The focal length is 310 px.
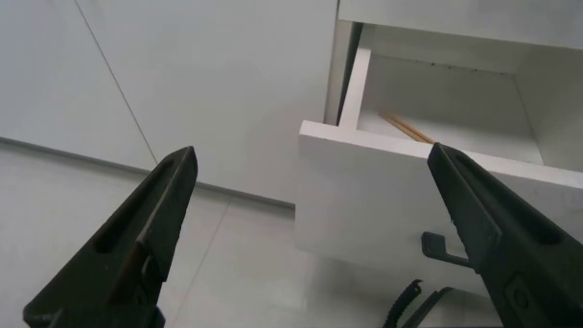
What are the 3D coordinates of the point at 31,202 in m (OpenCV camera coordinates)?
(-0.654, 0.098, 0.776)

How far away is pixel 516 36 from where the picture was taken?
12.65 inches

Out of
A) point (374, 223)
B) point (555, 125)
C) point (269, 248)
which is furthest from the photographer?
point (269, 248)

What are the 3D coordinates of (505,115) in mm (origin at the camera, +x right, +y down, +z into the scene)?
(361, -82, 524)

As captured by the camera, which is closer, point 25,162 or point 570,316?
point 570,316

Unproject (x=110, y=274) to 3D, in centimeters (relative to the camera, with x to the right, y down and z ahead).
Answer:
(-4.1, 2.5, 7.1)

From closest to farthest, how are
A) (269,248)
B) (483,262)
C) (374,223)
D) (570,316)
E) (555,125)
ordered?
1. (570,316)
2. (483,262)
3. (374,223)
4. (555,125)
5. (269,248)

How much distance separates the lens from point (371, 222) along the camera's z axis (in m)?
0.311

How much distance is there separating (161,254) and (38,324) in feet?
0.106

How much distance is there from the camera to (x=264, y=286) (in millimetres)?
642

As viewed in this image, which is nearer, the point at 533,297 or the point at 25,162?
the point at 533,297

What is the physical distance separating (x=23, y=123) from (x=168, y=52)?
0.492 metres

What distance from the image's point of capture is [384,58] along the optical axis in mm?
616

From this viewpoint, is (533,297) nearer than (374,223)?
Yes

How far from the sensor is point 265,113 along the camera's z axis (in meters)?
0.487

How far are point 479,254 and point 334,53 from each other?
0.337m

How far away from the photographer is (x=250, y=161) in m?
0.583

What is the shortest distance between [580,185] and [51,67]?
719mm

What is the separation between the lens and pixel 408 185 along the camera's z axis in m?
0.261

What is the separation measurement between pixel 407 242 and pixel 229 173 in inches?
15.72

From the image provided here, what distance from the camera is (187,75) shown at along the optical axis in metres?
0.470

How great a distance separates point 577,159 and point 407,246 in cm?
27.8

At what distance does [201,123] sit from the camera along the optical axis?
0.541 m
